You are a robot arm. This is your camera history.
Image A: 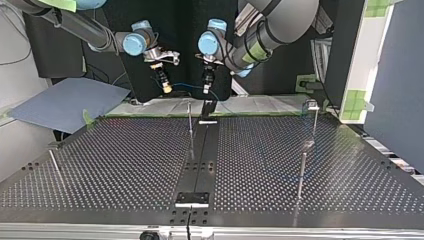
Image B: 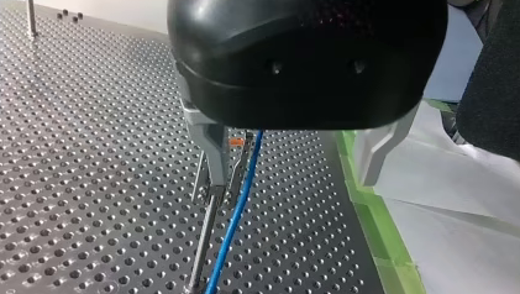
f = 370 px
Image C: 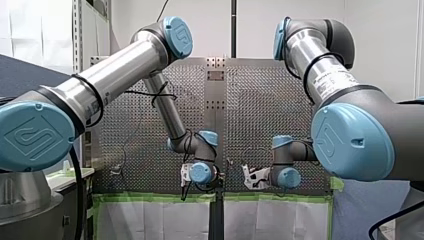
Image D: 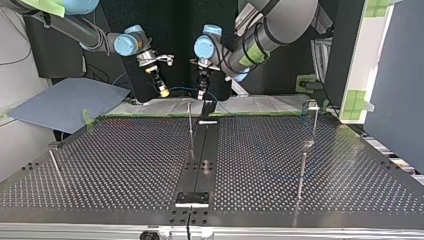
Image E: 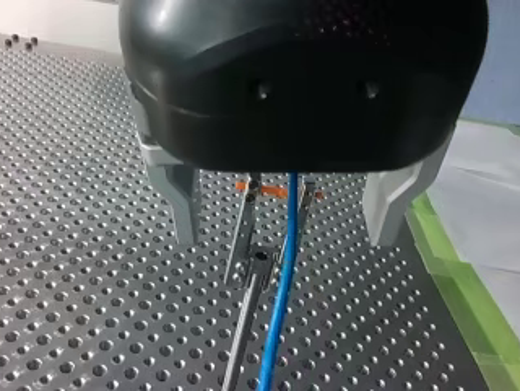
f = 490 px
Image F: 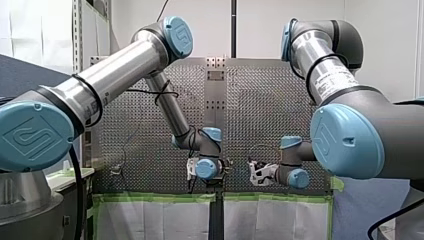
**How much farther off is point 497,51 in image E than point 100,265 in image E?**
64.2 cm

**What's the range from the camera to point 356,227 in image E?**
51.2 cm

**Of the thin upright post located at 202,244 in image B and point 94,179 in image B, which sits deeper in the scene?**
point 94,179 in image B

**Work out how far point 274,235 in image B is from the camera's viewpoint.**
41.7 cm

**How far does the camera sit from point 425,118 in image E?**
8.6 cm

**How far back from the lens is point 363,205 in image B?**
49.7 cm

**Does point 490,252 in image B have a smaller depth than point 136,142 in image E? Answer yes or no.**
yes

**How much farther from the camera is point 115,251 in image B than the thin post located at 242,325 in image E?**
8.5 cm

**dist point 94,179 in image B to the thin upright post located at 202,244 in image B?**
18.6 cm

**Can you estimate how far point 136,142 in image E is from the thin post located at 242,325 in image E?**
36.3 cm

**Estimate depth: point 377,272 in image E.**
45.1 cm

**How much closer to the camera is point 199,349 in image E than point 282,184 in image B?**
15.3 cm

